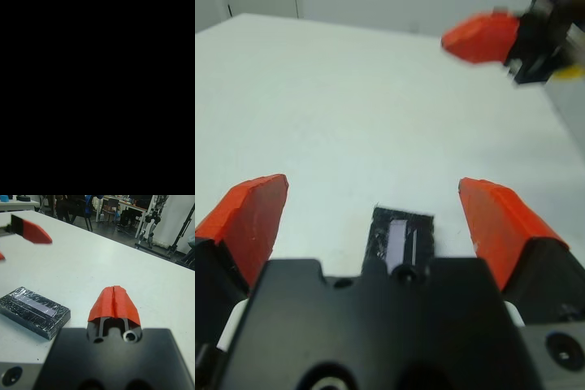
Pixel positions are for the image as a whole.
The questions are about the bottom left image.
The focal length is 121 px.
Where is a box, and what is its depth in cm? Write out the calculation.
Position in the image: (33, 312)
Edge pixels: (5, 295), (62, 326)
Size in the image = sqrt((62 - 5)**2 + (326 - 295)**2) = 65 px
Real size ~ 11.5 cm
Distance from the camera = focal length * real size / size in the image = 121 * 11.5 / 65 = 21.4 cm
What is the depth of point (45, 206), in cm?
303.2
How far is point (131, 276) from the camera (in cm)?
41.0
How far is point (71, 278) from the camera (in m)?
0.331
